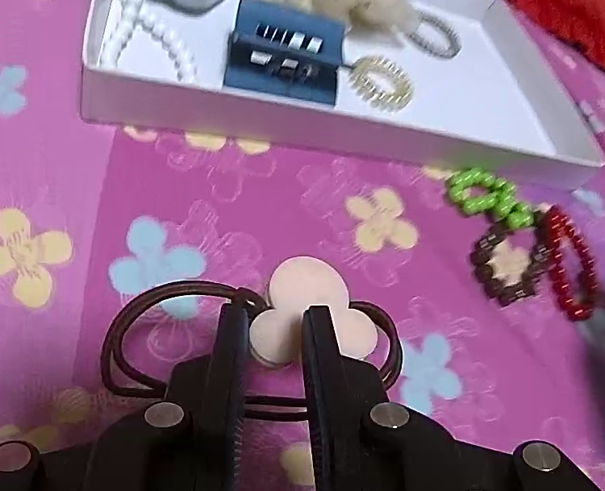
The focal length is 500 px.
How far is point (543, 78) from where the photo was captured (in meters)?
0.362

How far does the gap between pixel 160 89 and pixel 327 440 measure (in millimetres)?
165

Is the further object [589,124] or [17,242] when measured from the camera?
[589,124]

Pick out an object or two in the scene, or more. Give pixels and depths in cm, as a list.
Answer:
- pink three-lobed charm [307,293]: 13.8 cm

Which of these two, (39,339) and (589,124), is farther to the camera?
(589,124)

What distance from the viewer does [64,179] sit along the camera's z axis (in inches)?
7.43

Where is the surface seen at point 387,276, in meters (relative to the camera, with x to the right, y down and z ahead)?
(0.039, 0.014, 0.226)

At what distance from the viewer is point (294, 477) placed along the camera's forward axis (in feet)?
0.538

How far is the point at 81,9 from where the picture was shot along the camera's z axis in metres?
0.243

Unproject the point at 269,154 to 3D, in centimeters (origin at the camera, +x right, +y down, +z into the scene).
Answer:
(-1.6, -4.4, 23.8)

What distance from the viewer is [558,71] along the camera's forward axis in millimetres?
450

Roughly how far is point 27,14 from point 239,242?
18.2 cm

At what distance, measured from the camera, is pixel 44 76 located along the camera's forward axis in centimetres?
21.1

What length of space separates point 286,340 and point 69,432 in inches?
3.18

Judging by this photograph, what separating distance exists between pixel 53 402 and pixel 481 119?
314 mm

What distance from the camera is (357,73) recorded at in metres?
0.288

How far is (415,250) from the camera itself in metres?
0.240

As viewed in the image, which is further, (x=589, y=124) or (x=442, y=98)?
(x=589, y=124)
